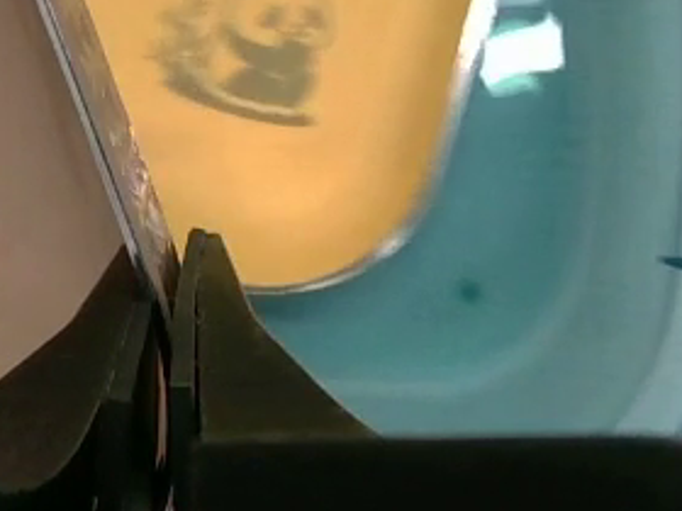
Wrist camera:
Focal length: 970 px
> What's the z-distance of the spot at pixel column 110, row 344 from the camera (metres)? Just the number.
0.098
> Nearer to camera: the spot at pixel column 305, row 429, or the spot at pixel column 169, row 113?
spot at pixel column 305, row 429
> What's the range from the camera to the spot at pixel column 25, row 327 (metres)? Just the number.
0.173
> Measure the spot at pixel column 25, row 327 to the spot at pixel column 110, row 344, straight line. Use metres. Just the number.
0.083
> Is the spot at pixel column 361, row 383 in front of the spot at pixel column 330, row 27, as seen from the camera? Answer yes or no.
no
